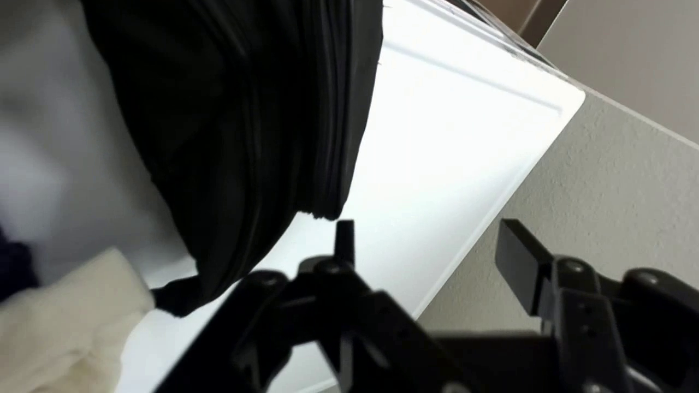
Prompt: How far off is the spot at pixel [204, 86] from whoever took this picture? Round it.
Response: 20 cm

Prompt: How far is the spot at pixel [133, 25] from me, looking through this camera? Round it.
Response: 18 cm

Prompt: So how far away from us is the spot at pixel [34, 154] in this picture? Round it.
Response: 21 cm

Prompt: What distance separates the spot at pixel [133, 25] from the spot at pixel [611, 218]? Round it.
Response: 66 cm

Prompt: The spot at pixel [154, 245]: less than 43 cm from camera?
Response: yes

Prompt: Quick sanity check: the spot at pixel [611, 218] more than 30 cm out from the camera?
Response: yes

